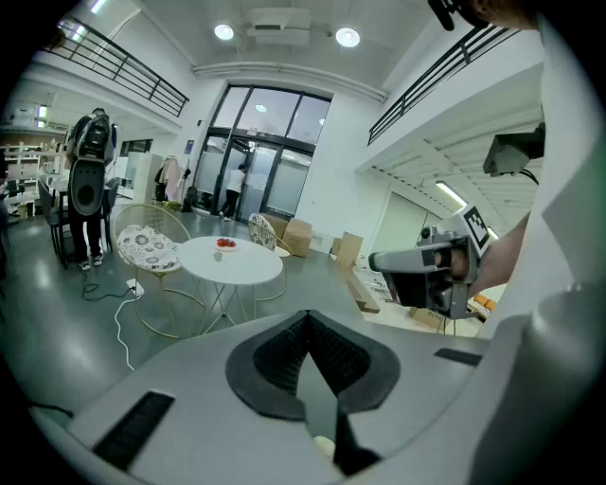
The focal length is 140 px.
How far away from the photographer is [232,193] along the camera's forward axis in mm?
3752

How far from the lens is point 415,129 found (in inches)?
47.69

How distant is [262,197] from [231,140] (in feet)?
6.89

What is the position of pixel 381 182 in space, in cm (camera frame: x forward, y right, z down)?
(366.6, 216.3, -171.4)

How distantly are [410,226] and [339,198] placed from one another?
2.57 meters

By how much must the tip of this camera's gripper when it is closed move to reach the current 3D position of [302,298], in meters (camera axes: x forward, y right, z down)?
(1.512, -0.046, 0.621)

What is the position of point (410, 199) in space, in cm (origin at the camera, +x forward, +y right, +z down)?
(378.3, 325.6, -132.5)

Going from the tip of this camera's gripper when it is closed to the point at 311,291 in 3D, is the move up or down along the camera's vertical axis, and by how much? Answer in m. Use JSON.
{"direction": "down", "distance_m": 0.611}

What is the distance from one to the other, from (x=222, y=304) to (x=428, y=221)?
19.210 feet

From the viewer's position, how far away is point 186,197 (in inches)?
132.00

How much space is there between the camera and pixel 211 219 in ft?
11.80

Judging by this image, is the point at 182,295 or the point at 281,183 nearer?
the point at 182,295

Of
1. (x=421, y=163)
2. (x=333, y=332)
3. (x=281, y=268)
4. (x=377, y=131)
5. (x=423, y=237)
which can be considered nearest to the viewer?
(x=333, y=332)

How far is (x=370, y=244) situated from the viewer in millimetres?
4045

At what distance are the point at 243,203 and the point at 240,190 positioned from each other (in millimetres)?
378

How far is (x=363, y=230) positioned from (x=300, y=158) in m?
2.75

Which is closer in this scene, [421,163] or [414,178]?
[421,163]

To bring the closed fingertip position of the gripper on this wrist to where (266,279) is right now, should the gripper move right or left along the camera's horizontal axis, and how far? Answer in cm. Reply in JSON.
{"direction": "left", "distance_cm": 16.1}

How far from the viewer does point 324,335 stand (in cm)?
8.2

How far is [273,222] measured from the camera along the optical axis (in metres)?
3.35

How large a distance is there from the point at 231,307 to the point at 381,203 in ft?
14.00

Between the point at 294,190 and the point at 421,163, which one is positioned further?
the point at 294,190

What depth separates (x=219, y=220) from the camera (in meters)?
3.77

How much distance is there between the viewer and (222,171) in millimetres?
3716

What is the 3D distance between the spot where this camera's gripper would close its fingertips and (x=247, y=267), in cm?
53.5

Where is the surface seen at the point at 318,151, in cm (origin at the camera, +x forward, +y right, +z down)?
(347.1, 34.7, -245.0)

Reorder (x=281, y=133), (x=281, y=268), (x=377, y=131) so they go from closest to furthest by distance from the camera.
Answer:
(x=281, y=268)
(x=377, y=131)
(x=281, y=133)
